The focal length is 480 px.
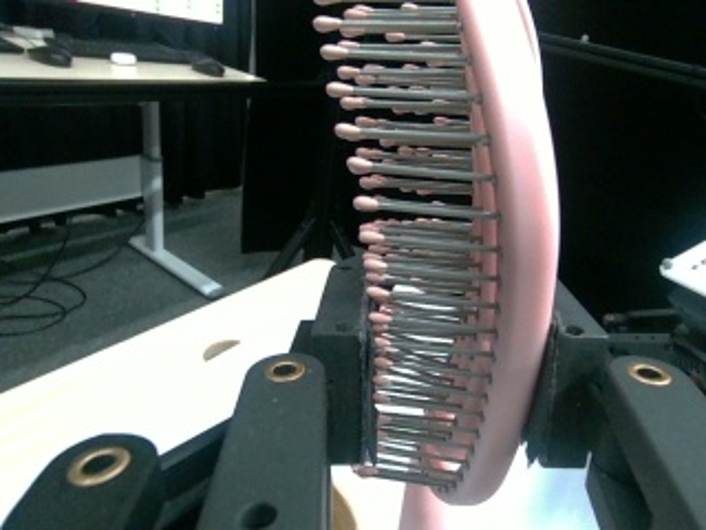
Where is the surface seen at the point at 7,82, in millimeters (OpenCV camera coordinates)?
(-587, -312, 869)

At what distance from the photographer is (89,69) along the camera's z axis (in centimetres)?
110.3

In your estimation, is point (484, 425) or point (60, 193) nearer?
point (484, 425)

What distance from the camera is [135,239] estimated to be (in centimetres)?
190.6

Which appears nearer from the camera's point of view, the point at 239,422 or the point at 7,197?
the point at 239,422

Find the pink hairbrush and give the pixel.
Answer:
[479, 221]

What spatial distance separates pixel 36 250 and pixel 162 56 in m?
0.880

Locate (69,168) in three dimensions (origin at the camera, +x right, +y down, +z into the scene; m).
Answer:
(-0.871, -0.297, 1.555)

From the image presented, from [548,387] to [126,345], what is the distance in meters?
0.496

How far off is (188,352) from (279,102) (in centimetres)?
128.6

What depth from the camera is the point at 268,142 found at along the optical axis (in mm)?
1682

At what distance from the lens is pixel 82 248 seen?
1842mm

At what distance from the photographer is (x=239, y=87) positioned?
1.248 m

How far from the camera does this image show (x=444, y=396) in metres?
0.088

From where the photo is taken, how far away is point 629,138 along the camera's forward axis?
1088 millimetres

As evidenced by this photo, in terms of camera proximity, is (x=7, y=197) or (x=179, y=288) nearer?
(x=7, y=197)

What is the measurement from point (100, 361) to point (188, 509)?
468 mm

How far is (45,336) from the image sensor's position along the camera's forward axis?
1420 mm
